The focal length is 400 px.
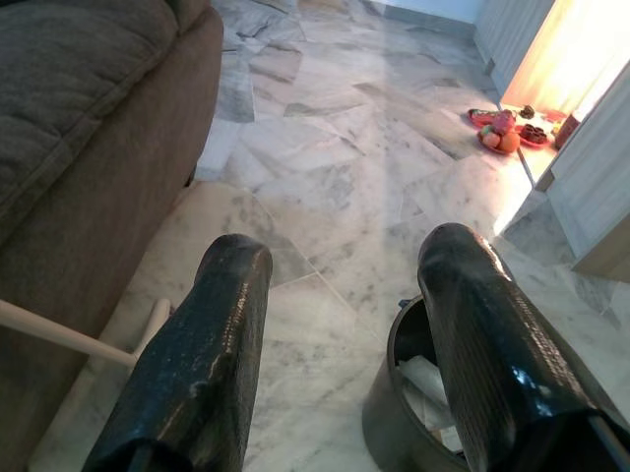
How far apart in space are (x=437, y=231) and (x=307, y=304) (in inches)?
33.59

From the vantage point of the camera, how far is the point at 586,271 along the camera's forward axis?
3.838 feet

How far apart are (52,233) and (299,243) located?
68.5 centimetres

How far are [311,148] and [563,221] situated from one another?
85.3 cm

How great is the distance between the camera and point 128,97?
544mm

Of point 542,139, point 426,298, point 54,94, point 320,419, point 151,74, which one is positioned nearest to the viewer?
point 426,298

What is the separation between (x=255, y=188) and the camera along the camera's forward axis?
1.188 metres

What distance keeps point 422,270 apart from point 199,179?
1144 mm

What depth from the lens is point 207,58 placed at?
0.847 meters

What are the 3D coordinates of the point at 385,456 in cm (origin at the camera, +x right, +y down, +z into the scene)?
(11.6, 38.1, 68.2)

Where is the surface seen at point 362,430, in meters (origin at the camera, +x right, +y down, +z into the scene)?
(0.087, 0.377, 0.767)

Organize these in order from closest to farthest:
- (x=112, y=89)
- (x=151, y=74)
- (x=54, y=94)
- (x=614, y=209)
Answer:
(x=54, y=94) → (x=112, y=89) → (x=151, y=74) → (x=614, y=209)

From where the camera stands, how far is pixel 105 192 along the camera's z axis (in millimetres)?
521

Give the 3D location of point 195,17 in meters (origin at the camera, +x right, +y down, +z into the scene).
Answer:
(-0.241, -0.428, 0.795)

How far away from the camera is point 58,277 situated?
1.494ft

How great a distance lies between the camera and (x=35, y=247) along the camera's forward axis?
0.398m

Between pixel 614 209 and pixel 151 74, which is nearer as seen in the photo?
pixel 151 74

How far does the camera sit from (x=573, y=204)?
1.250m

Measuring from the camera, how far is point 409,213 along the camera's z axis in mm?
1229

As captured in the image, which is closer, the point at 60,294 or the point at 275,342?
the point at 60,294

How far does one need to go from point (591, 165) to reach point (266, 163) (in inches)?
38.81

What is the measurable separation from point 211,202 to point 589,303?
1.075 metres

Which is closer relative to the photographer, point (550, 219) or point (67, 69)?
point (67, 69)
